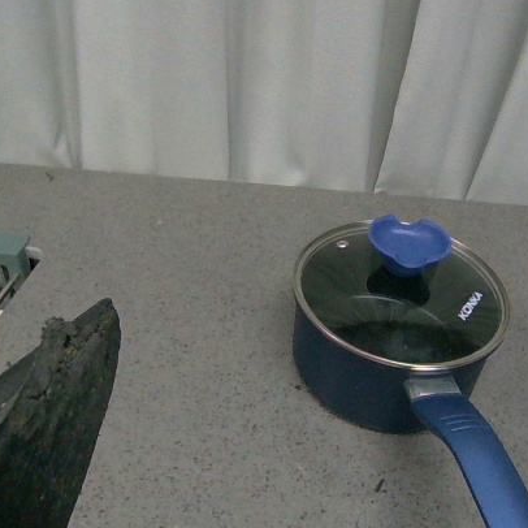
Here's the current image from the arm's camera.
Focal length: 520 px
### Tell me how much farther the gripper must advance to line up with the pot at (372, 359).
177 mm

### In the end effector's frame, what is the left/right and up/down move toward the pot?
right 49 mm and down 186 mm

